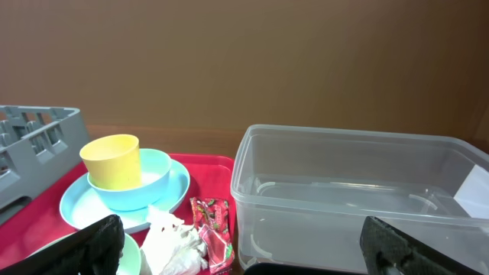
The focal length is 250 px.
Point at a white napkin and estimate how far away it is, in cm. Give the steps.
Position in the image: (173, 250)
Edges: (145, 240), (201, 240)
Apparent size = 201 − 145 = 56 px
True size ≈ 6.4 cm
Distance = focal length × true size ÷ apparent size = 250 × 6.4 ÷ 56 = 28.6 cm
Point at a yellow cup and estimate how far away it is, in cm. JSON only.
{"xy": [109, 155], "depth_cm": 34.5}
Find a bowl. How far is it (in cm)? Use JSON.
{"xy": [127, 199], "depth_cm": 32.8}
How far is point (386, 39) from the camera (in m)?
0.511
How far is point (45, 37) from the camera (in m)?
0.574
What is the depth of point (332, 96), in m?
0.573
